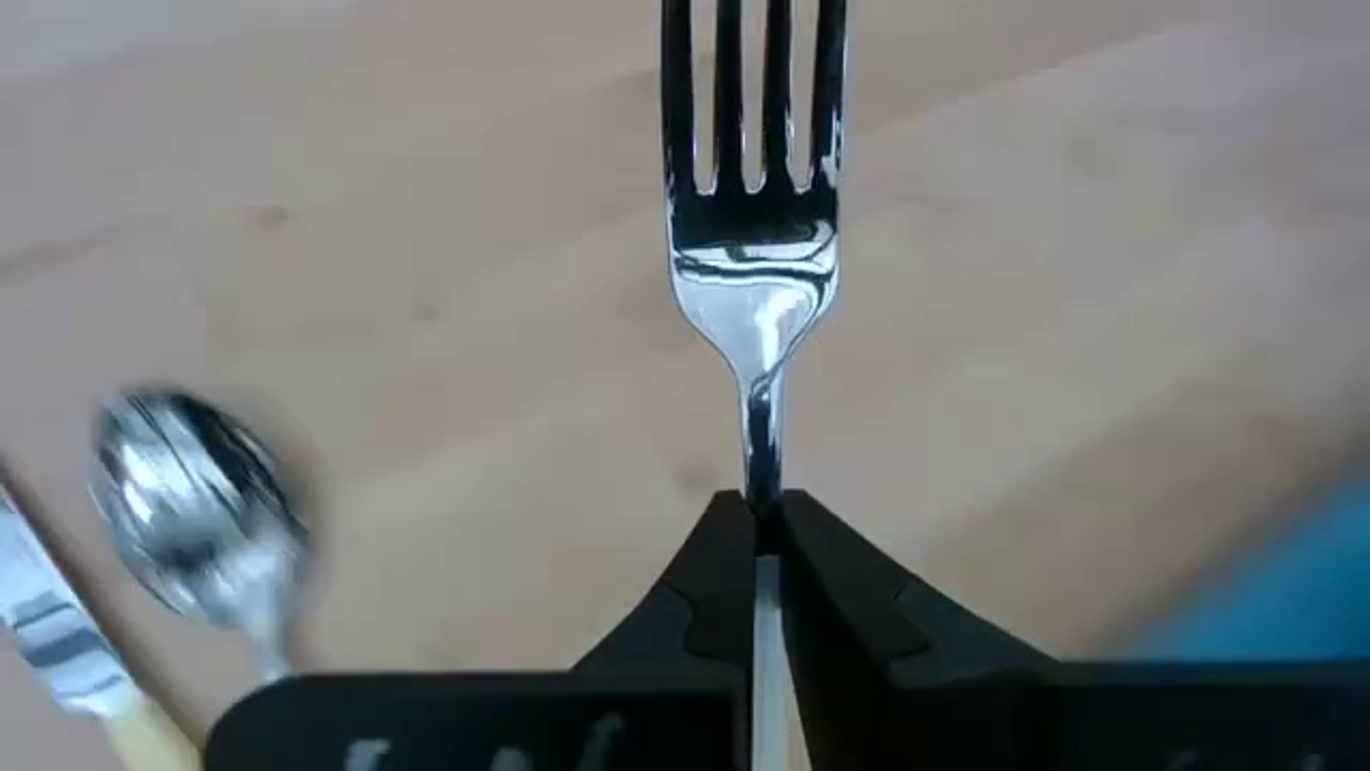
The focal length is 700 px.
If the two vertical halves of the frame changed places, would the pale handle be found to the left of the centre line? no
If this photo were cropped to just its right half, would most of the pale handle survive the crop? no
